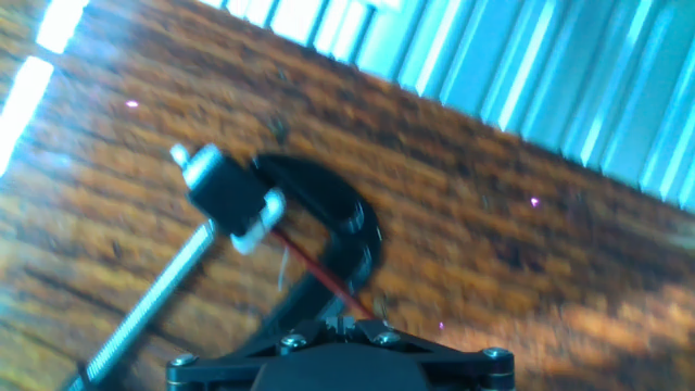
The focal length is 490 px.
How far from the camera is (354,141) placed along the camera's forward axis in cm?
40.7

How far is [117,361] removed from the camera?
15.98 inches

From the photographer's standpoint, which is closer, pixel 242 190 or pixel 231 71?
pixel 242 190

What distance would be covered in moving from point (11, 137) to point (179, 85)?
0.478 ft

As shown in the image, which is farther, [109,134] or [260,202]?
[109,134]

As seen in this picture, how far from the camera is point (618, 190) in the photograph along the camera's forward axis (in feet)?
1.34

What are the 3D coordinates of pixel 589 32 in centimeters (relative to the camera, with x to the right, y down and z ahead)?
(19.7, -13.1, 40.7)

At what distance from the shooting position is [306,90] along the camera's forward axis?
40.7 centimetres

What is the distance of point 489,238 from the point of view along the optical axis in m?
0.41

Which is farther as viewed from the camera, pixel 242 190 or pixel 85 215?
pixel 85 215

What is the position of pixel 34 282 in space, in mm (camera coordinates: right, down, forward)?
(-261, 76, 406)

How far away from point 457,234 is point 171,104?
0.26 metres

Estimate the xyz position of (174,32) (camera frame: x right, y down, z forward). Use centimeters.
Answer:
(-14.6, -13.1, 40.7)

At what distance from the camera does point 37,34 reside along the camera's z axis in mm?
407

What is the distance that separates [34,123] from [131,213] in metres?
0.11

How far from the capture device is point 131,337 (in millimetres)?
406

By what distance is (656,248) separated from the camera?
0.41 metres

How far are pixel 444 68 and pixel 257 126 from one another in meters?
0.16

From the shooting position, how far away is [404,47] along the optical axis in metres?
0.41

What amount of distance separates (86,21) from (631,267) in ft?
1.62

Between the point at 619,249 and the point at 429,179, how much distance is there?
0.548ft
